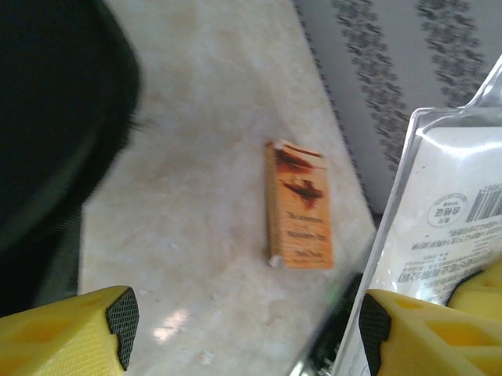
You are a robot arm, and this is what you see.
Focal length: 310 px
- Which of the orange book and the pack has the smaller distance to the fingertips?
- Between the orange book and the pack, the closer to the fingers is the pack.
